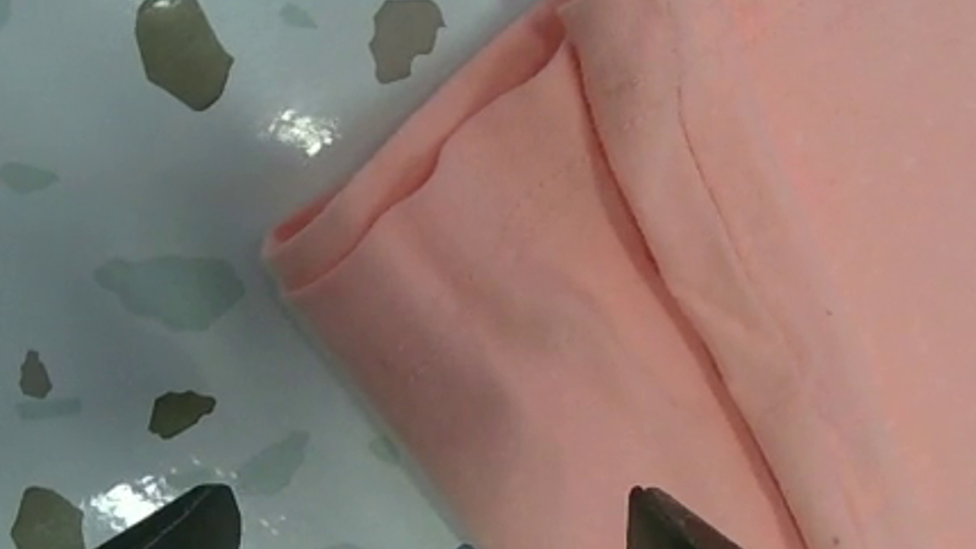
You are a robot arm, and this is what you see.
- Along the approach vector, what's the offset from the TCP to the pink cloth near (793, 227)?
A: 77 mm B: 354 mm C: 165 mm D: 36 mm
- A
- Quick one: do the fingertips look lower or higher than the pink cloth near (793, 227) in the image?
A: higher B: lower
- B
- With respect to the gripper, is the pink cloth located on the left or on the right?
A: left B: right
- B
